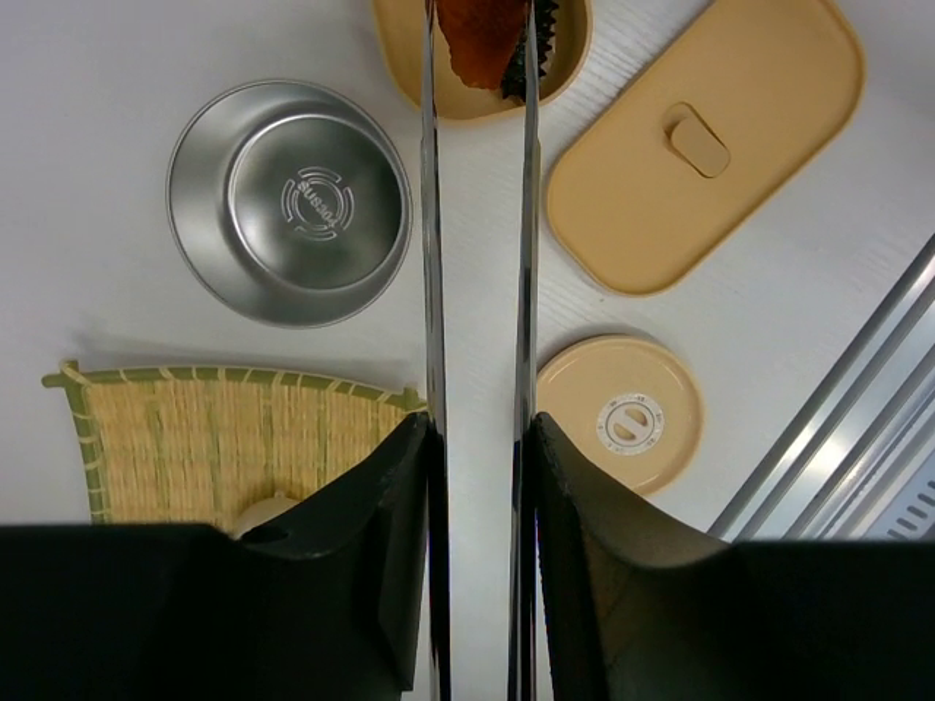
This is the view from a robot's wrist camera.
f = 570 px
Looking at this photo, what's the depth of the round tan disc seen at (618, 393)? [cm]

~35.7 cm

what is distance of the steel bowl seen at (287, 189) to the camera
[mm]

~320 mm

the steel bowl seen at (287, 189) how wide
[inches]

~4.7 in

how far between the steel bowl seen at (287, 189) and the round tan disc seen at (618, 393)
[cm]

~23.1 cm

